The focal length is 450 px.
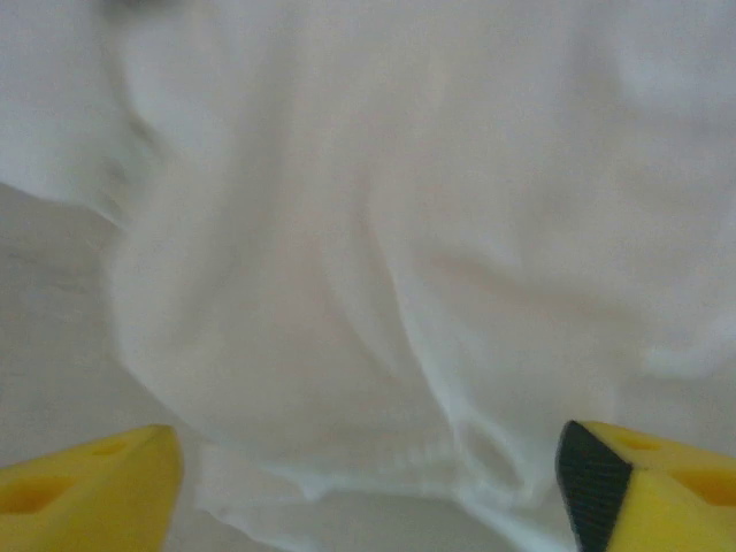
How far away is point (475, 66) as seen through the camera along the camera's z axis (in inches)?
6.66

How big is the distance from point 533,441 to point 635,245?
0.230ft

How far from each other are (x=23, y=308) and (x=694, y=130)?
0.894 feet

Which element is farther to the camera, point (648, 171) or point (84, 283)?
point (84, 283)

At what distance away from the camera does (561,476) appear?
9.3 centimetres

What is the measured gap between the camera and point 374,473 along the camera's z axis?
151 millimetres

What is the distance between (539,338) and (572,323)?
0.036ft

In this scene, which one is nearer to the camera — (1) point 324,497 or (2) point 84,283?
(1) point 324,497

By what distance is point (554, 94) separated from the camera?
15.8 cm

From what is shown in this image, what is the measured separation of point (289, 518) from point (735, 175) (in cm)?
18.2

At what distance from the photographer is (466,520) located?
0.140m

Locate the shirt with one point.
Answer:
(380,345)

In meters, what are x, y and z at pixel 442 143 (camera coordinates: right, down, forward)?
(0.030, -0.050, 0.168)

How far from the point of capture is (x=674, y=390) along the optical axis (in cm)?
13.2

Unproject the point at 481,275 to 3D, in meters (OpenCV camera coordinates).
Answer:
(0.041, -0.001, 0.155)

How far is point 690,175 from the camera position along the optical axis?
0.467ft

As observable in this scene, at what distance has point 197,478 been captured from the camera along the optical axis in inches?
6.48
